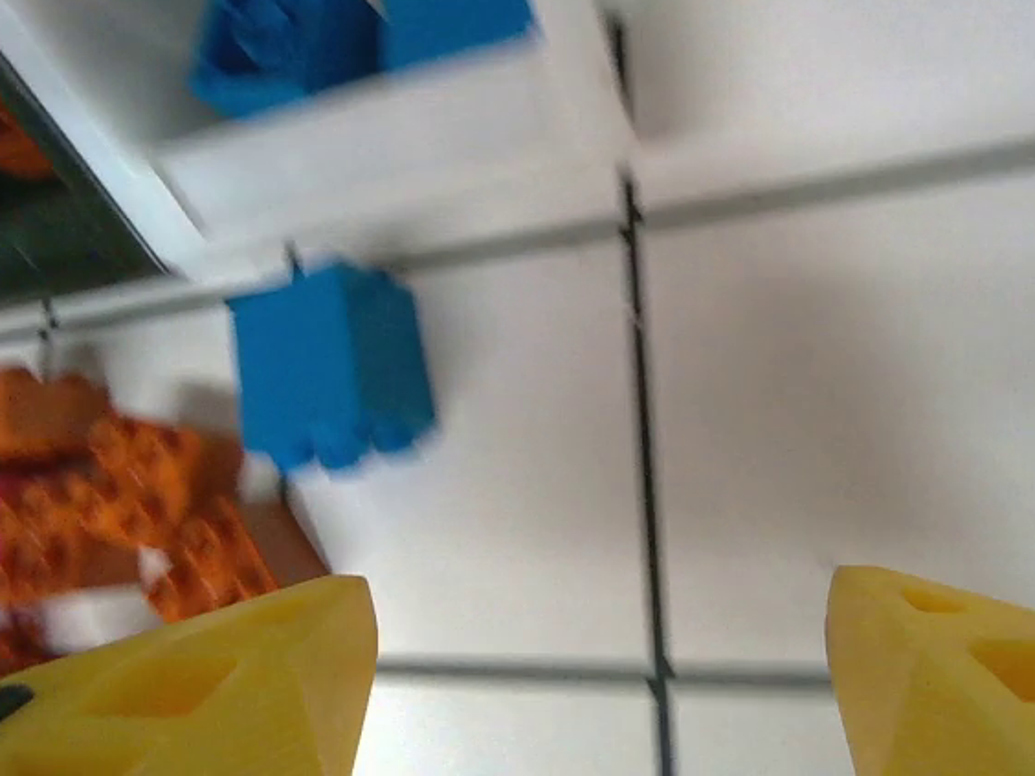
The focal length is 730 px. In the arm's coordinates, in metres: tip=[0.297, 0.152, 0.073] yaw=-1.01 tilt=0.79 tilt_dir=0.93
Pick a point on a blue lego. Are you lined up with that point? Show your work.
Blue lego: pixel (334, 386)
Going straight down, the gripper lands at: (701, 580)
Error right in the image: about -0.068 m
Error up in the image: about 0.042 m
Image right, in the arm's axes = (cos(yaw), sin(yaw)) = (cos(-1.01), sin(-1.01)) = (0.532, -0.847)
Image up, in the arm's axes = (-sin(yaw), cos(yaw)) = (0.847, 0.532)
Move = error right * image right + error up * image up = -0.068 * (0.532, -0.847) + 0.042 * (0.847, 0.532) = (-0.001, 0.080) m
New position = tip + move = (0.297, 0.152) + (-0.001, 0.080) = (0.296, 0.232) m
Length of the move = sqrt((-0.001)^2 + 0.080^2) = 0.080 m
Lined up (within 0.02 m)? 0.080 >= 0.02, so no
